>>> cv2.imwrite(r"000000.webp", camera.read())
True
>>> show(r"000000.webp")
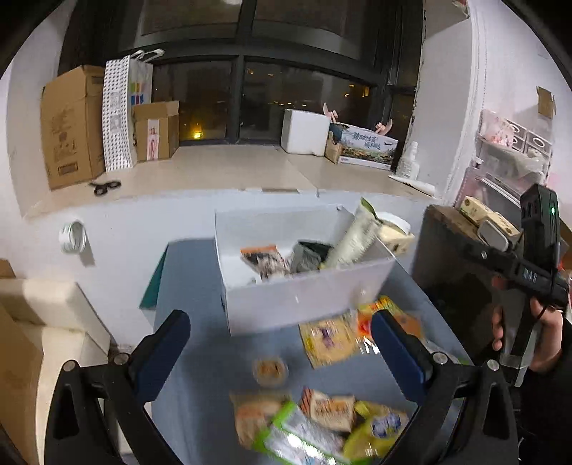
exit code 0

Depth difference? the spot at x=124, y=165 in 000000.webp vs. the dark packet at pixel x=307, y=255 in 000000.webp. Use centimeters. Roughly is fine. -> 18cm
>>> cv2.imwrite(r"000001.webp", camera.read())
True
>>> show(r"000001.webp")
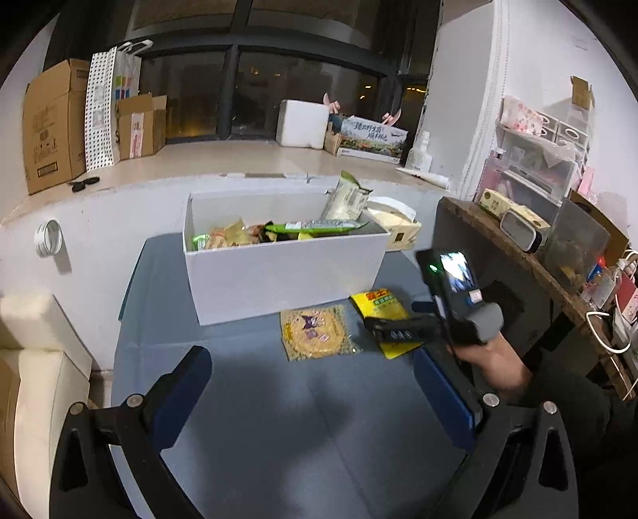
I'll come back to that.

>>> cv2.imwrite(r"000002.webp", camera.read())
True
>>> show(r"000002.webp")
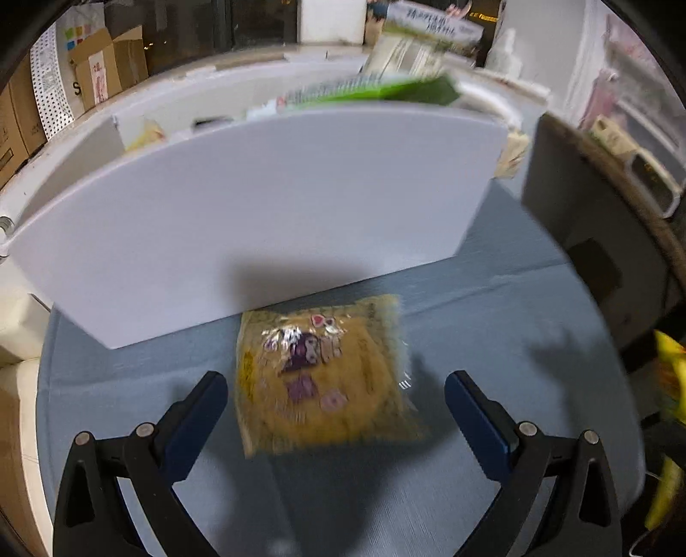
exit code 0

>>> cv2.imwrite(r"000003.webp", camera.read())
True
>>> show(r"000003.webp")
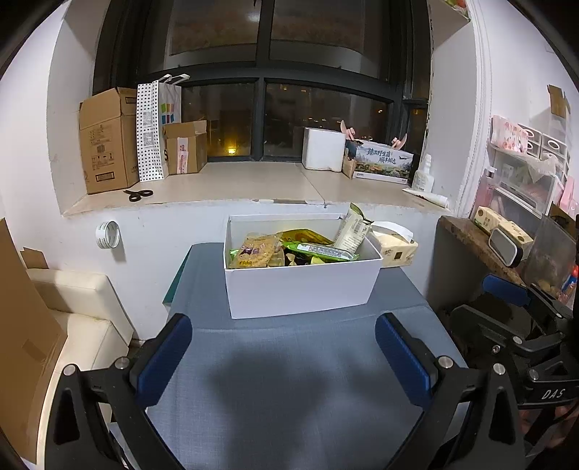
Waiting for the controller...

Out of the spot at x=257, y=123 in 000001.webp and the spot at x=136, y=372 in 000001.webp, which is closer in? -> the spot at x=136, y=372 in 000001.webp
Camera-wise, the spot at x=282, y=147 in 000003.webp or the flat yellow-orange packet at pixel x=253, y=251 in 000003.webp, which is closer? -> the flat yellow-orange packet at pixel x=253, y=251 in 000003.webp
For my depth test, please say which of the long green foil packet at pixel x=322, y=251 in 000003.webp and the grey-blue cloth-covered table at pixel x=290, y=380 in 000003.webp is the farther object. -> the long green foil packet
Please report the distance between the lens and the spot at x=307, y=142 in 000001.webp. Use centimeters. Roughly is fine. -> 80cm
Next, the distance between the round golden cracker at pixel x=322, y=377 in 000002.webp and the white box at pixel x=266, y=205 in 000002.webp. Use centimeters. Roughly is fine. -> 8cm
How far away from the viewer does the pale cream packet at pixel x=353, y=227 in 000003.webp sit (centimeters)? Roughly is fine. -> 45cm
